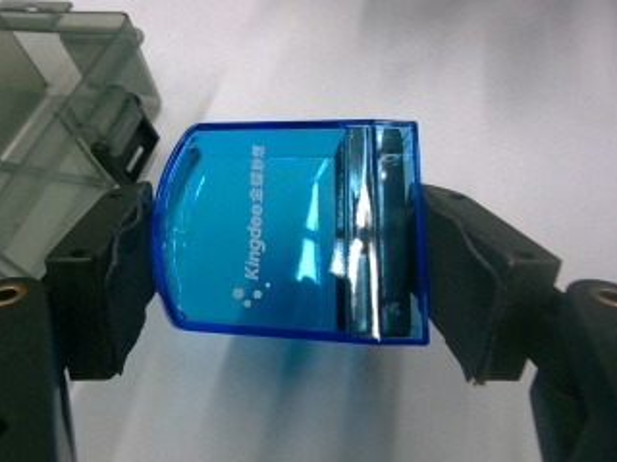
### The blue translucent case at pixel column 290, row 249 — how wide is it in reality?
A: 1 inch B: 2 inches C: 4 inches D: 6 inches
B: 2 inches

